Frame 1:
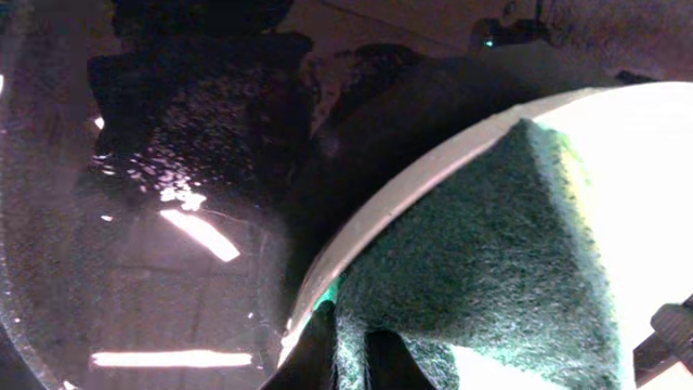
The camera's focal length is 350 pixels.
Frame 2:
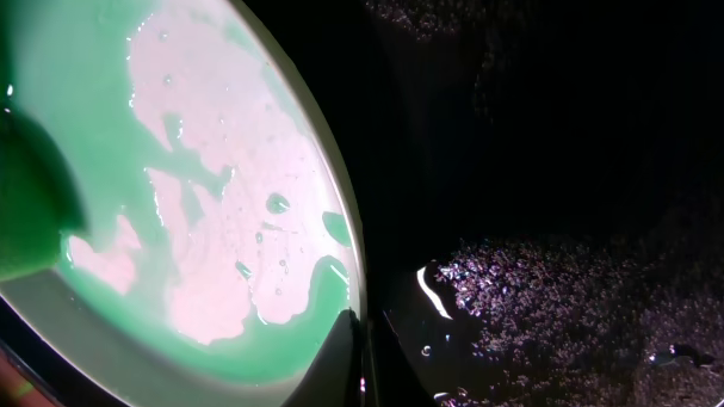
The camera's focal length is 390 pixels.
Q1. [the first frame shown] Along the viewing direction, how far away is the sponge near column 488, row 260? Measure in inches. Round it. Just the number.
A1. 3

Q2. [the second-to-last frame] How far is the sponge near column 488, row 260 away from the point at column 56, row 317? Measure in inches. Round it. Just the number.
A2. 4

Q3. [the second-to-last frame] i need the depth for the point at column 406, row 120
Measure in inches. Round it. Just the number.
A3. 4

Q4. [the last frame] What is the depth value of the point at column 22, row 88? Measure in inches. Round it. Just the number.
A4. 5

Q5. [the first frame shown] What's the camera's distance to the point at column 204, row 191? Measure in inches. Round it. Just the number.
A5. 3

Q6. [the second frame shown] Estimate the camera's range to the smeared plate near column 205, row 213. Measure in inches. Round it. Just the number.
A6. 5

